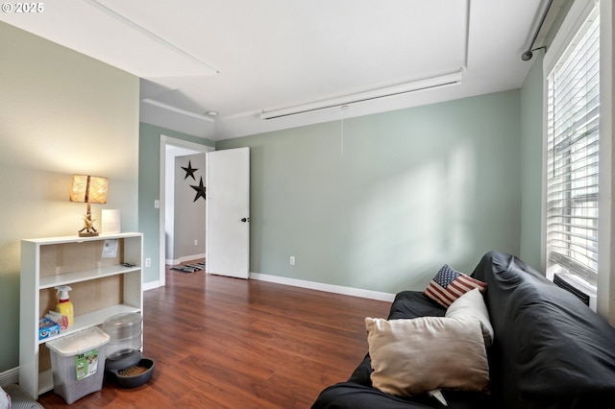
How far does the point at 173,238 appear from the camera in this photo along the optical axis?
5.68 meters

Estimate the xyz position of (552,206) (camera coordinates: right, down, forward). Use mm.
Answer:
(1666, 16, 1875)

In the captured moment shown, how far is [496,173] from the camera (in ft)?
9.43

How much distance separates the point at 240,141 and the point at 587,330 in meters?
4.48

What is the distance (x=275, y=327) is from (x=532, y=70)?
324 centimetres

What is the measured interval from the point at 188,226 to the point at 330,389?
5.64 m

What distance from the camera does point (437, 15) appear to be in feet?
6.19

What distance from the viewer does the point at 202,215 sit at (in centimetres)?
636

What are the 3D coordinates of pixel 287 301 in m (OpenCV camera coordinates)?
(-0.24, 1.20, 3.40)

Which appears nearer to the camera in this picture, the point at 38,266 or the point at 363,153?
the point at 38,266

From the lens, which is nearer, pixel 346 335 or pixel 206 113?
pixel 346 335

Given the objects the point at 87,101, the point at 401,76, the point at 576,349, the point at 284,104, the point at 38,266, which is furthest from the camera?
the point at 284,104

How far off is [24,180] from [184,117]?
90.8 inches

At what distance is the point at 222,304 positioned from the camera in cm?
327

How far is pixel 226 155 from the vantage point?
4551mm

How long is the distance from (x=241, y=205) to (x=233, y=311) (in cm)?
181

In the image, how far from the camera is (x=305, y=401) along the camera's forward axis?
1668mm

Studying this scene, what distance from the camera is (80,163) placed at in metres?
2.16

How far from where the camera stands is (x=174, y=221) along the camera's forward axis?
578 cm

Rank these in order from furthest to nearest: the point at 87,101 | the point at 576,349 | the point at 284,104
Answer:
the point at 284,104
the point at 87,101
the point at 576,349

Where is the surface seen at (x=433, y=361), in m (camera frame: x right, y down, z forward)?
(0.49, 0.61, 1.07)

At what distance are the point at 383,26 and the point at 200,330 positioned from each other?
9.84 feet

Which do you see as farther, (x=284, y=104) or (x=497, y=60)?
(x=284, y=104)
